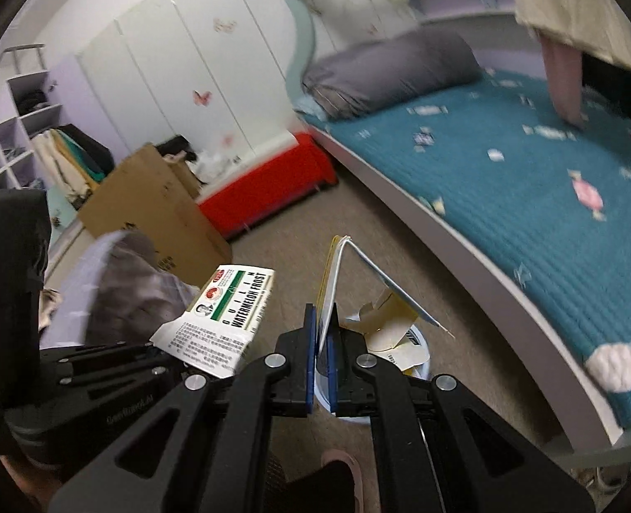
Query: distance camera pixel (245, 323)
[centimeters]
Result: ~13.7 centimeters
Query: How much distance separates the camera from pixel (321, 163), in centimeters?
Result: ~140.9 centimeters
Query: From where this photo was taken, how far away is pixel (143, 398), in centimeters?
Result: ~7.7 centimeters
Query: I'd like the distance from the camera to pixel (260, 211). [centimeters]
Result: ~149.9 centimeters
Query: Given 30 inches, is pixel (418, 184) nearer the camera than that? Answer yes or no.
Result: Yes
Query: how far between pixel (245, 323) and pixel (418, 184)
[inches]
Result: ~20.5 inches
